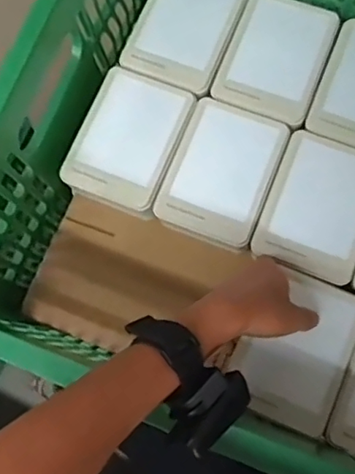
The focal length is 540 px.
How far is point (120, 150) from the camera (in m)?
0.56
